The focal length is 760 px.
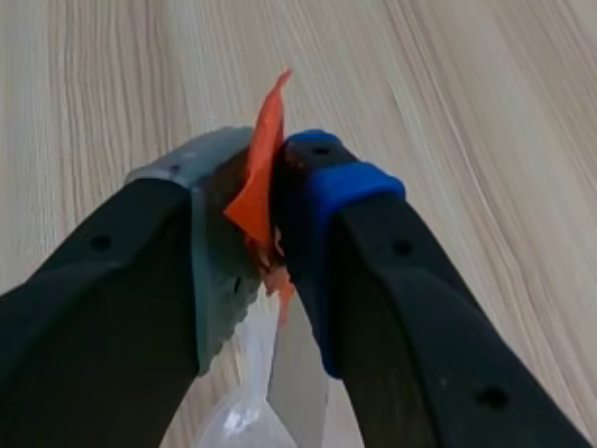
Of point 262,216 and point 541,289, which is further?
point 541,289

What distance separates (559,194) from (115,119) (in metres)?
0.292

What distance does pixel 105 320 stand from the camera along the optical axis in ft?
0.275

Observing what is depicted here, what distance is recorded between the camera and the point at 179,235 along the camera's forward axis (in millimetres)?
101

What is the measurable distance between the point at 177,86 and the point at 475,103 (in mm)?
207

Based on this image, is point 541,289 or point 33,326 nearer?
point 33,326

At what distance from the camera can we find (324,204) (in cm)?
10.3

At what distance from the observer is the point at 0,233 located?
0.428 meters

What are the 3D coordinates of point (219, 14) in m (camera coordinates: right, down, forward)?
(-0.056, -0.148, 0.530)

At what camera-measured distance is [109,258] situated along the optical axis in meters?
0.088

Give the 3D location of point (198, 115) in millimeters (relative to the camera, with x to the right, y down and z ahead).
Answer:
(-63, -70, 485)

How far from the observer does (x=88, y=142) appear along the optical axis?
1.520ft

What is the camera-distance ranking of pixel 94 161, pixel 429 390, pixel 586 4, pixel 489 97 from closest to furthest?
pixel 429 390 → pixel 94 161 → pixel 489 97 → pixel 586 4

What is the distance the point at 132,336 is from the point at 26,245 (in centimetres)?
36.0

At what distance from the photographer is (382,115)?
508 mm

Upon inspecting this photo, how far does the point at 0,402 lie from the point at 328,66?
47.4 cm

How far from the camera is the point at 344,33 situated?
539 millimetres

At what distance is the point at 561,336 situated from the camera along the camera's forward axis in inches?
17.62

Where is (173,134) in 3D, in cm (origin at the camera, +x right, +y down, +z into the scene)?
(-7.7, -5.6, 47.5)

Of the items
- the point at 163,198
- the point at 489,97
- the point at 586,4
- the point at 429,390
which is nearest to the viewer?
the point at 429,390

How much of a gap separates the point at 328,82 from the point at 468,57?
112 mm

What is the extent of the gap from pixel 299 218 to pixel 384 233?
2.1cm

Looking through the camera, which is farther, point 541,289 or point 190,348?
point 541,289
